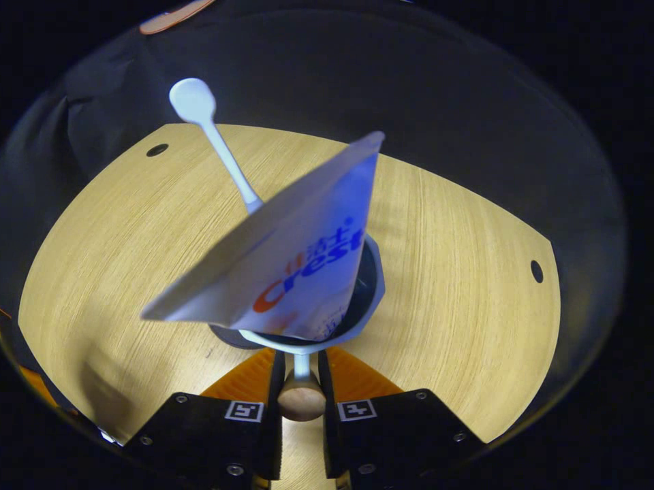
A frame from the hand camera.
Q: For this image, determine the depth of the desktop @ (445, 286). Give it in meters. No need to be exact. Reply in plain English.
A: The camera is separated from the desktop @ (445, 286) by 0.23 meters.
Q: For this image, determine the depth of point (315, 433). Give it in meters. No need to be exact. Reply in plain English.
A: The camera is separated from point (315, 433) by 0.13 meters.
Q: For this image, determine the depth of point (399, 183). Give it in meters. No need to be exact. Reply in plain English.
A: The camera is separated from point (399, 183) by 0.31 meters.
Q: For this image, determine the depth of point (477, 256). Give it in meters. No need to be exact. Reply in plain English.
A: The camera is separated from point (477, 256) by 0.26 meters.
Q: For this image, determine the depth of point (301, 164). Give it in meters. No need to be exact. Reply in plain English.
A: The camera is separated from point (301, 164) by 0.31 meters.
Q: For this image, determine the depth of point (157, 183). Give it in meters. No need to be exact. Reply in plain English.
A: The camera is separated from point (157, 183) by 0.26 meters.
